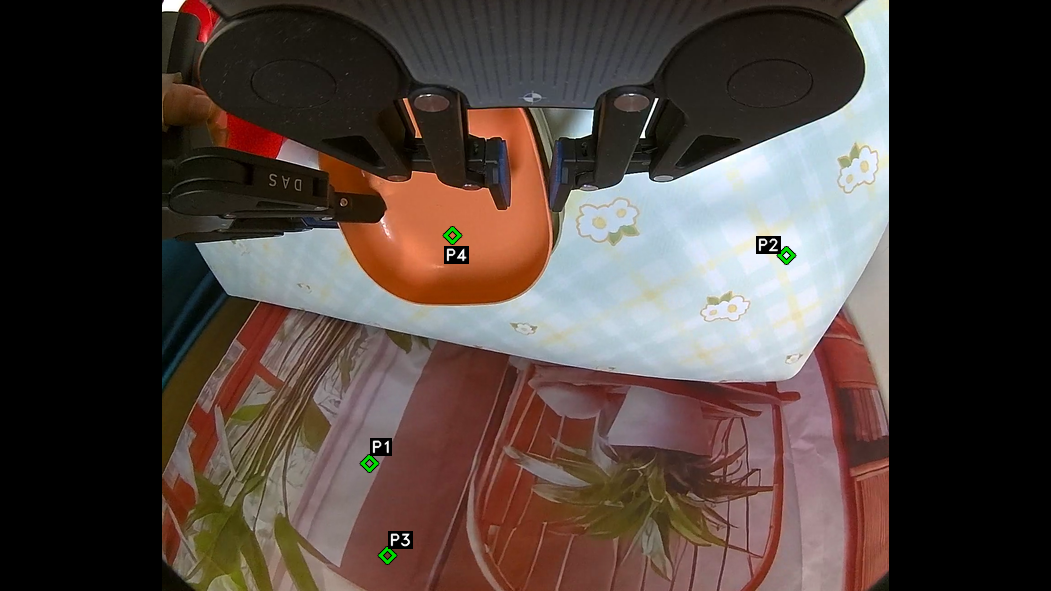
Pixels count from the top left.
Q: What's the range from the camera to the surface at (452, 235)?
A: 8.2in
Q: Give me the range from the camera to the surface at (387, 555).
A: 10.2in
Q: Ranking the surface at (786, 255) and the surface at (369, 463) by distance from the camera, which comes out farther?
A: the surface at (369, 463)
